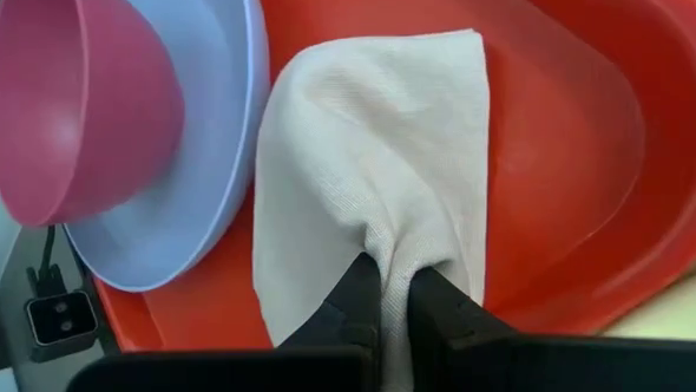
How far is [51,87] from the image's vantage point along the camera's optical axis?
26.4cm

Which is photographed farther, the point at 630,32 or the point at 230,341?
the point at 230,341

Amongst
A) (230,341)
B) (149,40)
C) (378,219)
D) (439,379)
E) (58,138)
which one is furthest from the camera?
(58,138)

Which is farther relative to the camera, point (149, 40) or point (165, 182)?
point (165, 182)

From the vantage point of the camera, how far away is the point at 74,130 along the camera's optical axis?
27.4 cm

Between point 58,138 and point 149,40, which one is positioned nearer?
point 149,40

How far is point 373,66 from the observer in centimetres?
14.3

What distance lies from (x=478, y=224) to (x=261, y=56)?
128mm

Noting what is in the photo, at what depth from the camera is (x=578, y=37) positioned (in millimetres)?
141

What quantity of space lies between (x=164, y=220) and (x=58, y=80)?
120mm

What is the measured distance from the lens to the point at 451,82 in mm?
147

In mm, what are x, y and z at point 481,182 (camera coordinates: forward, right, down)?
(151, 53, -5)

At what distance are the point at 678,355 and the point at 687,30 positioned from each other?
11.9 centimetres

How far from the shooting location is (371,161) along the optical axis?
12.4cm

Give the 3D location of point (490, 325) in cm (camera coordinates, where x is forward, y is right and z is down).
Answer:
(6.3, 2.4, 2.1)

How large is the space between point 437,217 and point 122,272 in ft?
0.814

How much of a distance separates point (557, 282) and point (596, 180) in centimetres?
4.0

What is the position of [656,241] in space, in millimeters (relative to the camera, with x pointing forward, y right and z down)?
(113, 93, 14)

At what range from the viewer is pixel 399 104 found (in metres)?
0.145

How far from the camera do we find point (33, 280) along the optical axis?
13.36 inches

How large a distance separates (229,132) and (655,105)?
20.8cm

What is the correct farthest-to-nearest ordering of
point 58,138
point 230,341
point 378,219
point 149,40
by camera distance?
point 58,138, point 230,341, point 149,40, point 378,219

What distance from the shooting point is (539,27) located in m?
0.149
